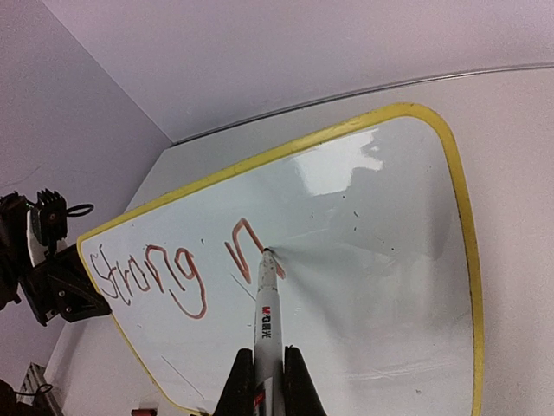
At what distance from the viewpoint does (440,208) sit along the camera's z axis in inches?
4.35

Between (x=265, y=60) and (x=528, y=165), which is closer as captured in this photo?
(x=528, y=165)

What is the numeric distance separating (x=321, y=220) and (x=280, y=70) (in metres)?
0.508

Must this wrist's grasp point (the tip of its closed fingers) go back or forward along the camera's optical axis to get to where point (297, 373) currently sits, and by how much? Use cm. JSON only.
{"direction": "back", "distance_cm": 1.8}

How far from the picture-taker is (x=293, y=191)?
0.444 ft

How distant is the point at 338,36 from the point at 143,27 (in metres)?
0.428

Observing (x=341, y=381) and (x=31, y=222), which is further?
(x=31, y=222)

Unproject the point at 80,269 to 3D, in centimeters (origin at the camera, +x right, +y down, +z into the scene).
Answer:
(-20.1, 6.3, 26.7)

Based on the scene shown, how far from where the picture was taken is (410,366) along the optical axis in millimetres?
141

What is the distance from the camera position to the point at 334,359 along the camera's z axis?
160 mm

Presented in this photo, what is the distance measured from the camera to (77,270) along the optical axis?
0.865 feet

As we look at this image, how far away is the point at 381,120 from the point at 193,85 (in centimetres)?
65.4

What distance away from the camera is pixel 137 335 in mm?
245

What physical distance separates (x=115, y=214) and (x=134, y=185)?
0.102 meters

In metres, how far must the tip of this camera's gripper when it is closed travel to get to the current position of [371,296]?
0.065

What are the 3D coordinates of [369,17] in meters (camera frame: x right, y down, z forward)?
(0.160, -0.310, 0.397)

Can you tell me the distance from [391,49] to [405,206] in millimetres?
442

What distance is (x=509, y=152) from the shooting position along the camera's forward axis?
0.866 ft

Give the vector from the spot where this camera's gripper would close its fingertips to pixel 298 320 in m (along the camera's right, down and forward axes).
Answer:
(0.013, 0.011, 0.067)

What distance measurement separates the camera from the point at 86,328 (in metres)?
0.503

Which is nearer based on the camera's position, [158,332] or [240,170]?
[240,170]

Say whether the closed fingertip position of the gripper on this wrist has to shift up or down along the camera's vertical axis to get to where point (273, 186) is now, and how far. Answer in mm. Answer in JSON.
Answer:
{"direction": "up", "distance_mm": 62}

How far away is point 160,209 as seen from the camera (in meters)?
0.174

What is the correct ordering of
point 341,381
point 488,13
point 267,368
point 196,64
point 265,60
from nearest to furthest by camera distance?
point 267,368
point 341,381
point 488,13
point 265,60
point 196,64

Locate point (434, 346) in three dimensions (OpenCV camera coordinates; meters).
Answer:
(0.087, 0.073, 0.131)

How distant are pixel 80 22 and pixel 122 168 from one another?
0.427 m

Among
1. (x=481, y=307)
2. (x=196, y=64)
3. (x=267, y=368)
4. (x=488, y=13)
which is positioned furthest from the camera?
(x=196, y=64)
